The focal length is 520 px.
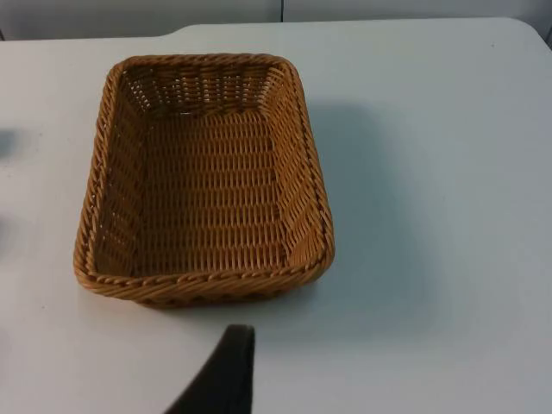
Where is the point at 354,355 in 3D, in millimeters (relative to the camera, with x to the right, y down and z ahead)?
(62, 105, 413)

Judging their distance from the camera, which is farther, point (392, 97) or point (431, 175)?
point (392, 97)

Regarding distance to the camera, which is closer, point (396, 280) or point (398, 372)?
point (398, 372)

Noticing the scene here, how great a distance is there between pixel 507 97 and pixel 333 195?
0.272 meters

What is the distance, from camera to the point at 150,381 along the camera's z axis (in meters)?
0.398

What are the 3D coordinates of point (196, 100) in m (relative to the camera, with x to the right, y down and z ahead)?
(-0.087, -0.134, 0.579)

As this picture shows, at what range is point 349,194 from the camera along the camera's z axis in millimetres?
527

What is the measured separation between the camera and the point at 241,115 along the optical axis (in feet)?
1.949

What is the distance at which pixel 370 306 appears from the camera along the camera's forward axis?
1.450 feet

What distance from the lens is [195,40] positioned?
0.708 metres

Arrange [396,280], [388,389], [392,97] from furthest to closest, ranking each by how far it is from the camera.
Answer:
[392,97] > [396,280] > [388,389]

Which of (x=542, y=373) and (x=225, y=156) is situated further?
(x=225, y=156)

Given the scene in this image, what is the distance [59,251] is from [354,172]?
29.7 centimetres

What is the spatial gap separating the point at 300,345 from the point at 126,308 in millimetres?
148

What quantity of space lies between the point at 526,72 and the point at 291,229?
16.23 inches

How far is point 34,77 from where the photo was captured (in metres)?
0.651

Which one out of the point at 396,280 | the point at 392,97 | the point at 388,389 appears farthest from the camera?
the point at 392,97

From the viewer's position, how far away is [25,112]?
60.6 cm

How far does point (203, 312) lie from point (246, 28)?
45.0 cm

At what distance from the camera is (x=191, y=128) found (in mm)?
579

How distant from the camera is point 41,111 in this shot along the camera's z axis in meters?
0.607

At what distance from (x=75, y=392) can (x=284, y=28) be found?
0.542 meters

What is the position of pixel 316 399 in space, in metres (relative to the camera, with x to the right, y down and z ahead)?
(0.030, 0.131, 0.390)
